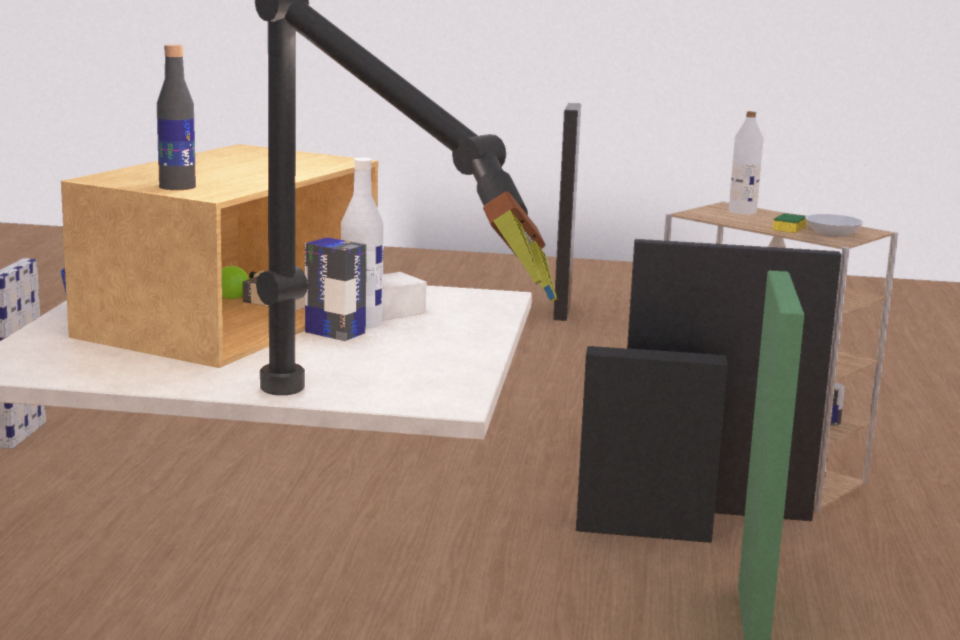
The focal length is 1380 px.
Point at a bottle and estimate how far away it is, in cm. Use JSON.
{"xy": [175, 126], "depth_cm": 222.5}
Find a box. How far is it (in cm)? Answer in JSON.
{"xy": [335, 288], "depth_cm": 238.8}
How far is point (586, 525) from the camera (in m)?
3.881
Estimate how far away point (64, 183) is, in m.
2.293
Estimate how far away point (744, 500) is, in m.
4.020
